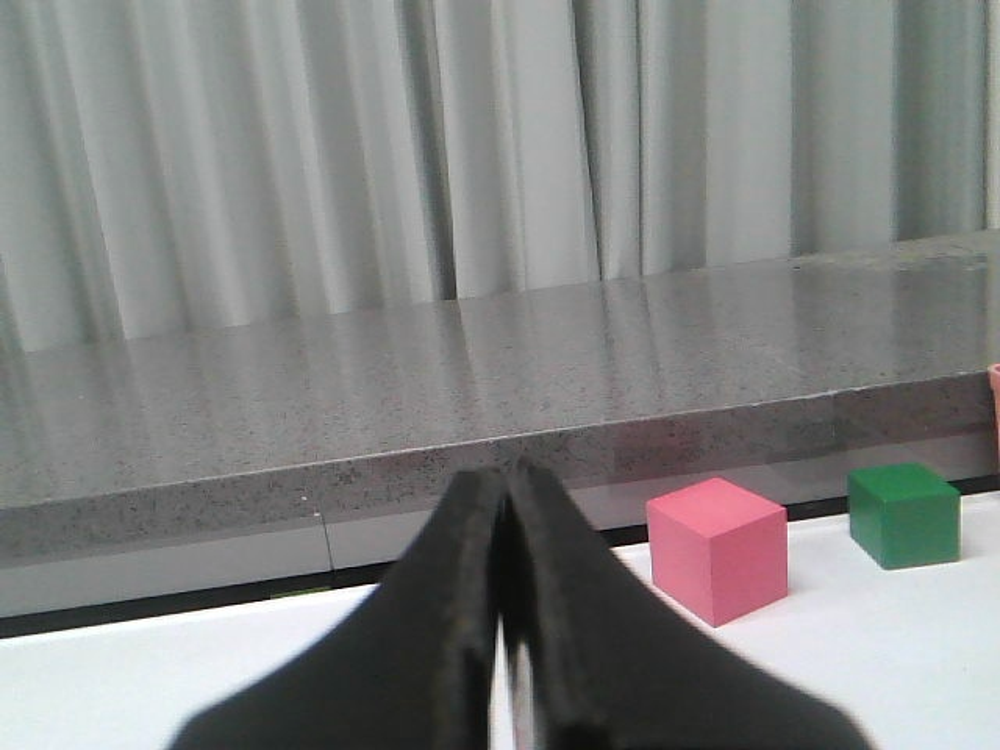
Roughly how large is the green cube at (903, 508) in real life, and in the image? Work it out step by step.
Actual span ≈ 6.6 cm
Endpoints: (901, 465), (908, 566)
Span in the image = √((908 − 901)² + (566 − 465)²) = 101 px
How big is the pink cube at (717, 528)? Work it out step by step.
Actual span ≈ 9.2 cm
Endpoints: (712, 478), (727, 620)
Span in the image = √((727 − 712)² + (620 − 478)²) = 143 px
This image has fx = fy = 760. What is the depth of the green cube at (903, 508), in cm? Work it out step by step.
Depth = focal length × actual span ÷ span in the image = 760 × 6.6 ÷ 101 = 49.7 cm
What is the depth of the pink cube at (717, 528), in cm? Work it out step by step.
Depth = focal length × actual span ÷ span in the image = 760 × 9.2 ÷ 143 = 48.9 cm
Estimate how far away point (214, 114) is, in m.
1.11
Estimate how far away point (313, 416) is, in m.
0.66
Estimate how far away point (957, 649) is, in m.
0.42
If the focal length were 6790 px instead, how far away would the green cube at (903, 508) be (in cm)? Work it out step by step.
Depth = focal length × actual span ÷ span in the image = 6790 × 6.6 ÷ 101 = 443.7 cm
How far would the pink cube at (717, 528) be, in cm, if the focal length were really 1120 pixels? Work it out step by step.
Depth = focal length × actual span ÷ span in the image = 1120 × 9.2 ÷ 143 = 72.1 cm
